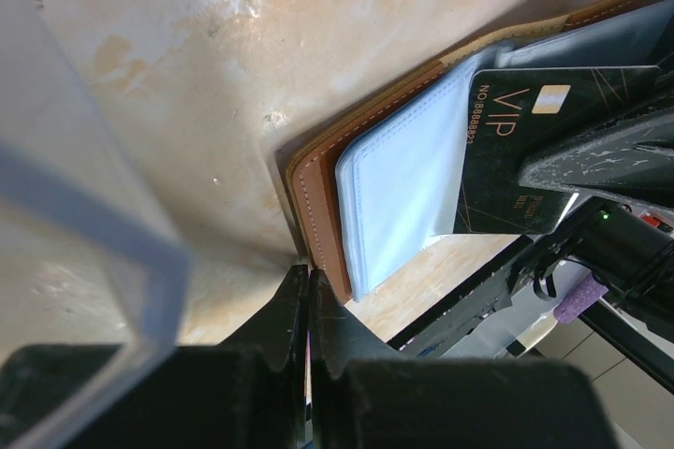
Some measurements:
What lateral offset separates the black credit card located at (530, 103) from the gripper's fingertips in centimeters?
right: 7.4 centimetres
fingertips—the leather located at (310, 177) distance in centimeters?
4.8 centimetres
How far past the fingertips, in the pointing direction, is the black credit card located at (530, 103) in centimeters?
3.6 centimetres
